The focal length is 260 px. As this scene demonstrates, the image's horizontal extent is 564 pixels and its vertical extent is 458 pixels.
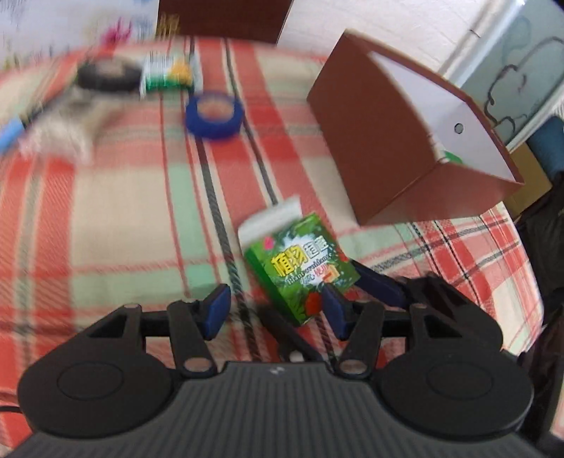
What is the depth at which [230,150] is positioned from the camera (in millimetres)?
221

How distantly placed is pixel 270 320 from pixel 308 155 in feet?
0.533

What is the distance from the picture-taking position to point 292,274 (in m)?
0.159

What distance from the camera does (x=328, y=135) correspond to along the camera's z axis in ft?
0.851

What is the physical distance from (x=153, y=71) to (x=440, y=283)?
316 mm

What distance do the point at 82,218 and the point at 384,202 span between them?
0.738 feet

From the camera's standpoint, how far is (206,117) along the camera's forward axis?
0.211 m

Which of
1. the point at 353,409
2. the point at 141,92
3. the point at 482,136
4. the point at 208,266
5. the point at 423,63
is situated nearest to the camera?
the point at 353,409

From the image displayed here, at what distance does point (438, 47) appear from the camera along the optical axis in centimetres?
44.5

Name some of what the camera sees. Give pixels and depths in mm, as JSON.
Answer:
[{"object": "brown open box", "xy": [387, 141], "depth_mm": 181}, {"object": "plaid tablecloth", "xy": [123, 211], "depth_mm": 163}]

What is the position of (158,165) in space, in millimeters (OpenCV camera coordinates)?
(-93, -49, 191)

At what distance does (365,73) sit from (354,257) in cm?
16.1

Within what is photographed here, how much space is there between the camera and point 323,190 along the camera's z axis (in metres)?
0.232

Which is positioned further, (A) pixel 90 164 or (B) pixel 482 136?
(B) pixel 482 136

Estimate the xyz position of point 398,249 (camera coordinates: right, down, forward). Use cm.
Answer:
(11.6, 2.1, 22.7)

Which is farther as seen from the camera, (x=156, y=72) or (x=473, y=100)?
(x=473, y=100)

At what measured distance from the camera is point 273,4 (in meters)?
0.301

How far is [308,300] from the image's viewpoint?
0.156 metres
